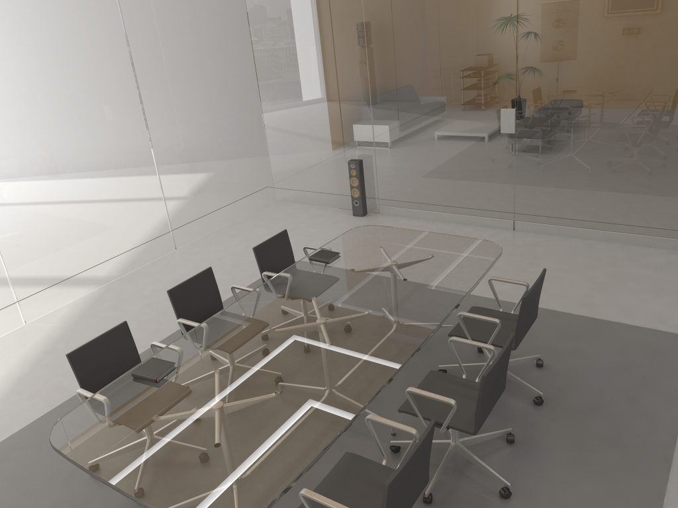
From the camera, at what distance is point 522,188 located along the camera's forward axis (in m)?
6.21

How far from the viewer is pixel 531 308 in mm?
3670

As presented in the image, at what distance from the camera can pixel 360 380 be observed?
299 centimetres

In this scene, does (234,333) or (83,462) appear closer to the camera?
(83,462)

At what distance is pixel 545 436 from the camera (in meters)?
3.49

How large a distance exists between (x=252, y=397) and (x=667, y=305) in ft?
11.6

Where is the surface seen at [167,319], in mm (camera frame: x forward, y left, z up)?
(5360, 1568, -601)

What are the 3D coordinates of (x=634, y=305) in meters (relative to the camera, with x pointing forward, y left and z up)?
(4.75, -2.39, -0.42)

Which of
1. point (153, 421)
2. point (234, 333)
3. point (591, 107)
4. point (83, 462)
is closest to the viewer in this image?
point (83, 462)

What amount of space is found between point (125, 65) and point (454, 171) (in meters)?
3.68

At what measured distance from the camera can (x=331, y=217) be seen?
293 inches

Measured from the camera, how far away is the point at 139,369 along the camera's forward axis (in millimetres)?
3238

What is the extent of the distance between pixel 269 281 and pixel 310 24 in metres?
3.96

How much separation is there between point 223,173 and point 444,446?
5.01 meters

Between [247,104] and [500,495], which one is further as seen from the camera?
[247,104]

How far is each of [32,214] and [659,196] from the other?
5860 millimetres

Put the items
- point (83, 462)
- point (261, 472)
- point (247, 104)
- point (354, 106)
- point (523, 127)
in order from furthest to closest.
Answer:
point (247, 104) → point (354, 106) → point (523, 127) → point (83, 462) → point (261, 472)

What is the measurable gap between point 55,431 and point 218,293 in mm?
1694

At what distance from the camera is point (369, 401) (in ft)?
9.30

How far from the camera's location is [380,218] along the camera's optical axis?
722cm

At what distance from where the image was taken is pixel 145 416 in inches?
114

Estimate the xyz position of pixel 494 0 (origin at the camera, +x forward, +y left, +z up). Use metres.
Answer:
(5.64, -1.50, 2.43)

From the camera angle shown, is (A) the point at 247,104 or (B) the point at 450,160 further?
(A) the point at 247,104
